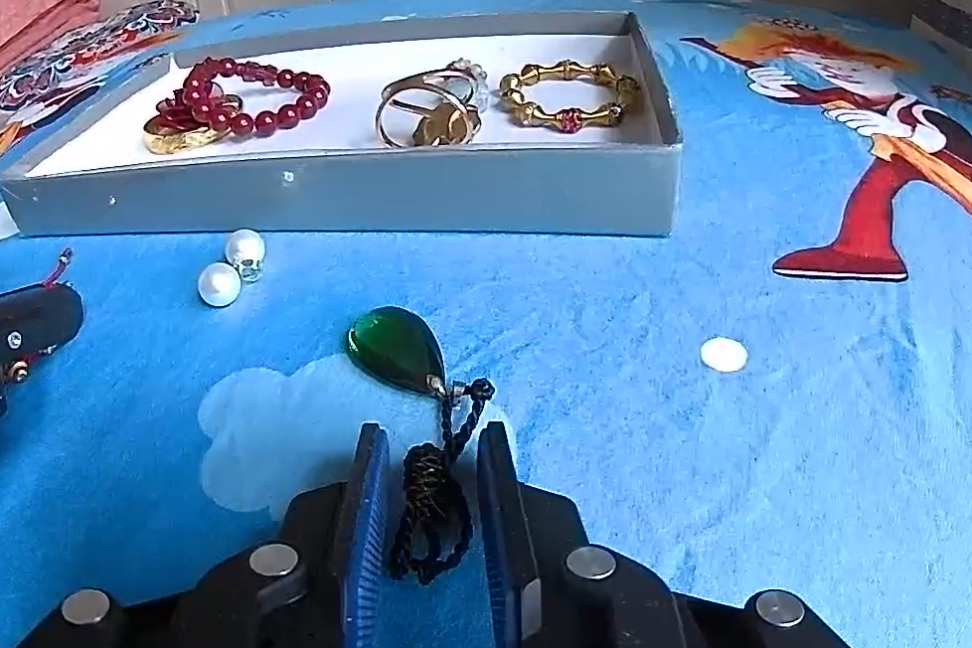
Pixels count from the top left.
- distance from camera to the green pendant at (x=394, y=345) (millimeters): 158
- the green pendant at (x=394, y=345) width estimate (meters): 0.020
